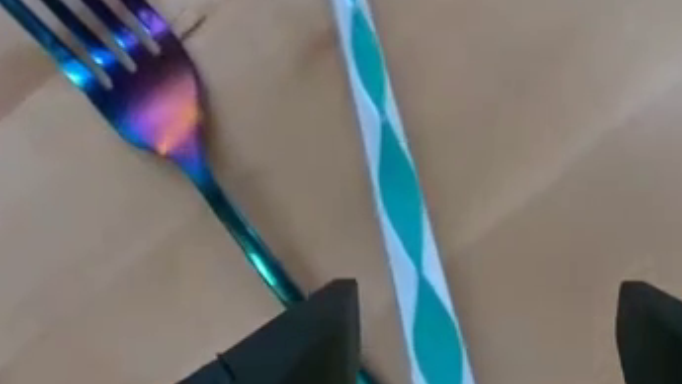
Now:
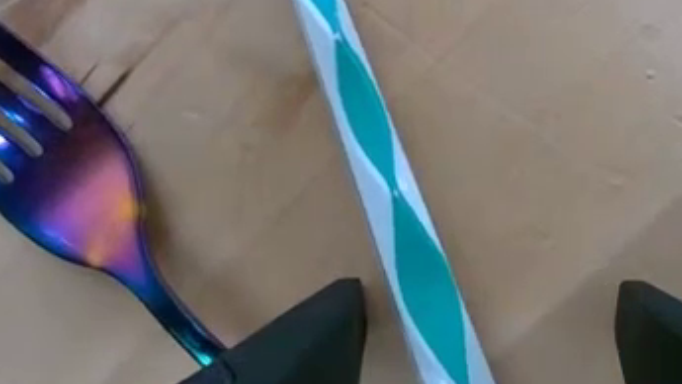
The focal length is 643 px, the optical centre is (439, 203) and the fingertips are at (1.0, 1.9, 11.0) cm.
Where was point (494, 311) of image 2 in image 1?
[451, 219]
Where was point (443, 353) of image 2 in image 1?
[411, 241]
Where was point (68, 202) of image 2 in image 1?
[149, 108]
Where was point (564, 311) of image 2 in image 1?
[504, 227]
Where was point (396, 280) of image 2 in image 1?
[378, 188]
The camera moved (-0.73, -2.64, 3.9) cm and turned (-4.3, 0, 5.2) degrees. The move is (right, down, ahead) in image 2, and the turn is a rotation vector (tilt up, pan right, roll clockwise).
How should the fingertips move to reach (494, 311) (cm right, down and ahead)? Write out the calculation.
Match in image 1: (451, 219)
Lens distortion: small
Without the rotation = (451, 219) rotated by (4.3, 0, -5.2) degrees = (450, 170)
Shift in y = 170 - 311 = -141 px
Pixels from centre = 170 - 203 = -33 px
Depth = (focal length × move down - pixels from centre × move ahead) / shift = (643 × (-2.64) - (-33) × 3.9) / (-141) = (-1697.52 - (-128.7)) / (-141) = -1568.82 / (-141) = 11.1 cm
Right of the camera = (x - centre x) × depth / focal length = (494 - 439) × 11.1 / 643 = 0.9 cm
Down from the camera = (y - centre y) × depth / focal length = (311 - 203) × 11.1 / 643 = 1.9 cm
Offset = (right, down, depth) - fingertips = (0.9, 1.9, 11.1) - (1.0, 1.9, 11.0) = (-0.1, 0.0, 0.1) cm
Between the fingers? yes
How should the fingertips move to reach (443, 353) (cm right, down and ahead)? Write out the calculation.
Match in image 1: (411, 241)
Lens distortion: small
Without the rotation = (411, 241) rotated by (4.3, 0, -5.2) degrees = (412, 195)
Shift in y = 195 - 353 = -158 px
Pixels from centre = 195 - 203 = -8 px
Depth = (focal length × move down - pixels from centre × move ahead) / shift = (643 × (-2.64) - (-8) × 3.9) / (-158) = (-1697.52 - (-31.2)) / (-158) = -1666.32 / (-158) = 10.5 cm
Right of the camera = (x - centre x) × depth / focal length = (443 - 439) × 10.5 / 643 = 0.1 cm
Down from the camera = (y - centre y) × depth / focal length = (353 - 203) × 10.5 / 643 = 2.4 cm
Offset = (right, down, depth) - fingertips = (0.1, 2.4, 10.5) - (1.0, 1.9, 11.0) = (-0.9, 0.5, -0.5) cm
Between the fingers? yes
